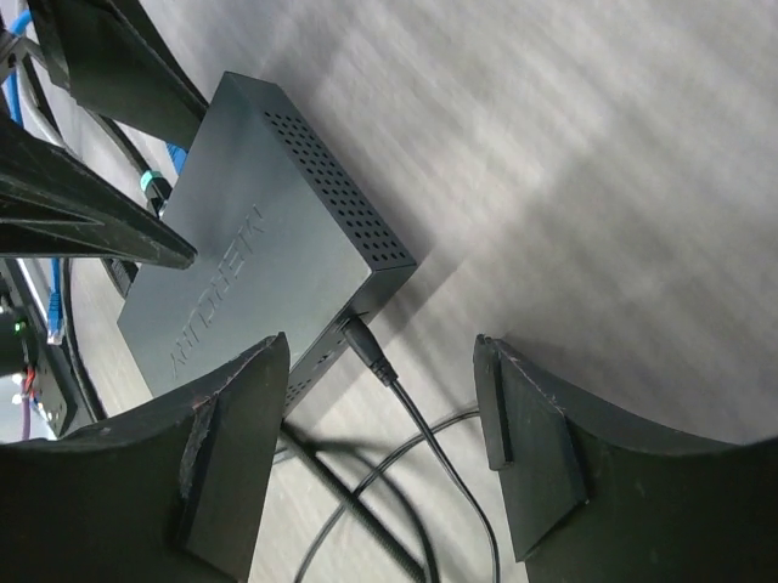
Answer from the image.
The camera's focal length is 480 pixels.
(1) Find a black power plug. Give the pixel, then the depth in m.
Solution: column 368, row 346, 0.162 meters
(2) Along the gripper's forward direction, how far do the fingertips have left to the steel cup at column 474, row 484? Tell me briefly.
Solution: I can't see the steel cup here.
